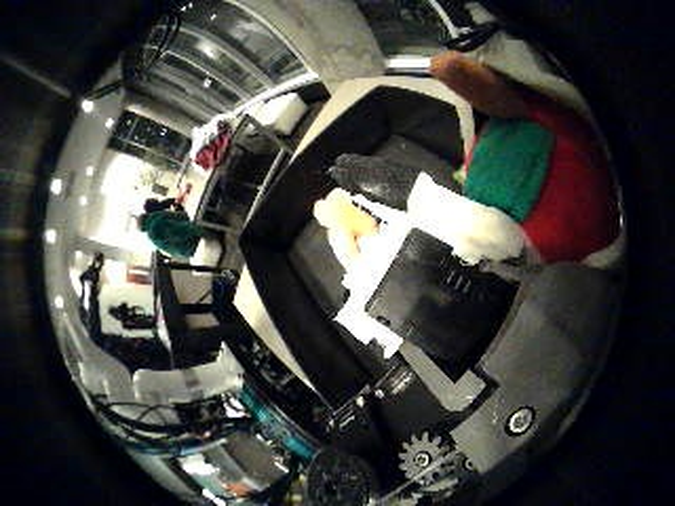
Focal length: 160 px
- Can you tell me whether the spot at (311, 382) or the spot at (235, 258) is closer to the camera?
= spot at (311, 382)
- Ranking the spot at (319, 323) and the spot at (224, 176) by distance from the camera, which comes out farther?
= spot at (224, 176)
- does the spot at (260, 277) sit closer to the lens than the spot at (195, 184) does
Yes or no?
= yes
- what is distance of the spot at (323, 355) to the camera
(Unit: mm) Just the number.
= 221
- What distance is there between the spot at (323, 355) and the spot at (224, 176), in mm? Just the number.
= 2990
